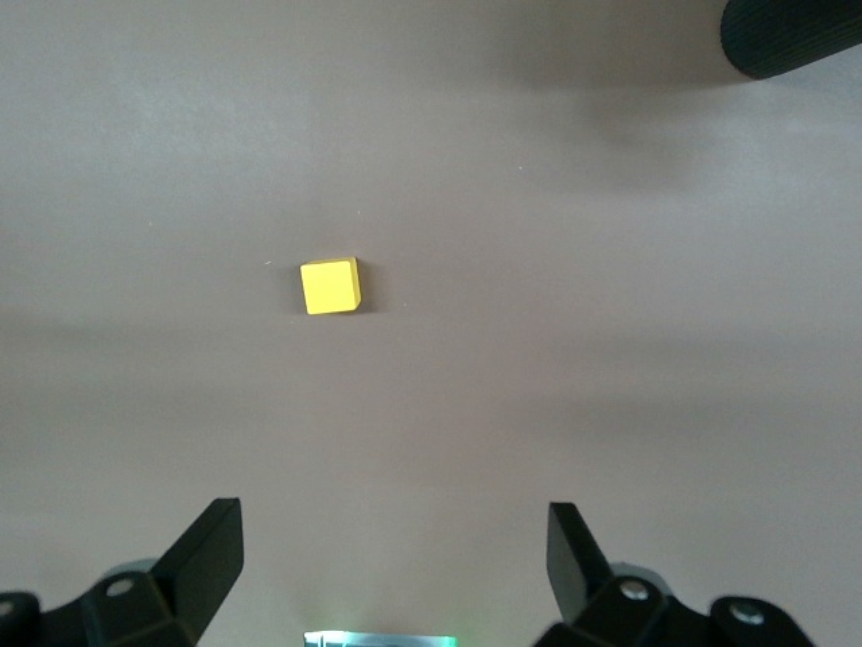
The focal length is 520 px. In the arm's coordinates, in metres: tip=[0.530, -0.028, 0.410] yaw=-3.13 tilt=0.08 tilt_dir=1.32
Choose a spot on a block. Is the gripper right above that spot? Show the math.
Block: at (330, 282)
Where the gripper would land: (428, 307)
Gap right in the image ≈ -0.095 m
Gap up in the image ≈ 0.034 m
Image right, in the arm's axes = (cos(yaw), sin(yaw)) = (cos(-3.13), sin(-3.13)) = (-1.000, -0.012)
Image up, in the arm's axes = (-sin(yaw), cos(yaw)) = (0.012, -1.000)
Move = gap right × image right + gap up × image up = -0.095 × (-1.000, -0.012) + 0.034 × (0.012, -1.000) = (0.095, -0.033) m
Goal = tip + move = (0.530, -0.028) + (0.095, -0.033) = (0.625, -0.061) m
Length of the move = √(0.095² + (-0.033)²) = 0.101 m
Lined up (within 0.02 m)? 0.101 ≥ 0.02, so no
